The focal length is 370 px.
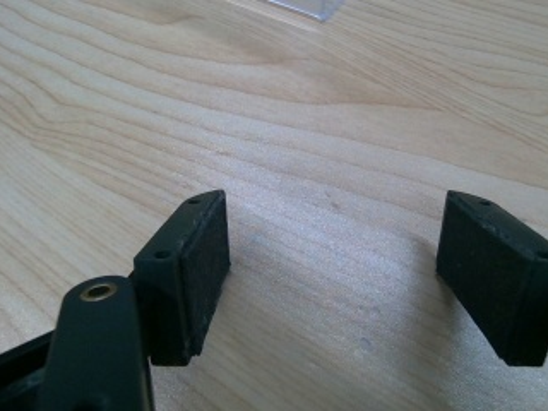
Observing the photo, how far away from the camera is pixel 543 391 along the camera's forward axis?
0.09 metres

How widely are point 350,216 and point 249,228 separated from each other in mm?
31

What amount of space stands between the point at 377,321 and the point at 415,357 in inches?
0.50

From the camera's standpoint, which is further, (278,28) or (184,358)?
(278,28)

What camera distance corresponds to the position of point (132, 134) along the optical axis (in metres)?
0.13

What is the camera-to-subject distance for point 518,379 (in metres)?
0.09

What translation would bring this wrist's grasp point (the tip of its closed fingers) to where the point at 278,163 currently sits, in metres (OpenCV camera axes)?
(-0.015, -0.018, 0.014)

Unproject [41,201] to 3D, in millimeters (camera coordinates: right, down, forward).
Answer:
(-73, -1, 122)

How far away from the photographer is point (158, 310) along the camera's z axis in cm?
6.7

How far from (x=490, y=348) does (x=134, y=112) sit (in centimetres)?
13.7

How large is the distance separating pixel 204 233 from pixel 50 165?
0.270 feet

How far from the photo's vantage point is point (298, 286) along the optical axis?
103 millimetres

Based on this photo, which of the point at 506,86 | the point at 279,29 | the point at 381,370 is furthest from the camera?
the point at 279,29

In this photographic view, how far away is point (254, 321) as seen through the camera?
0.325 feet

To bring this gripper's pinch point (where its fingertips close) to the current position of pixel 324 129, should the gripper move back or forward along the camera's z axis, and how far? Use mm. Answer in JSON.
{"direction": "forward", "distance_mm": 20}

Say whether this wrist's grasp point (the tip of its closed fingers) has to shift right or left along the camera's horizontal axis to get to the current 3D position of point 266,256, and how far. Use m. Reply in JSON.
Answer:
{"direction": "left", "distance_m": 0.019}

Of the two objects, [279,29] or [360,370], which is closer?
[360,370]

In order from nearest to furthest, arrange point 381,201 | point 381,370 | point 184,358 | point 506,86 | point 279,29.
point 184,358
point 381,370
point 381,201
point 506,86
point 279,29

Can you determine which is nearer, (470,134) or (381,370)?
(381,370)

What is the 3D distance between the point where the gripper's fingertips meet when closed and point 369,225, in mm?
12

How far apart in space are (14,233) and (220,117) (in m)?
0.07

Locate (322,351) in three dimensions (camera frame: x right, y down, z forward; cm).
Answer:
(1.3, 3.8, 9.4)

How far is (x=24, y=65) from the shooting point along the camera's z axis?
153 millimetres

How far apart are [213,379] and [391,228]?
0.211 feet

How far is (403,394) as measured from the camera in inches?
3.45

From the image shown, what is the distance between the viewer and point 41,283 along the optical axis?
0.11m

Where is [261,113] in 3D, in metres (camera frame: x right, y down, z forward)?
(-0.004, -0.033, 0.134)
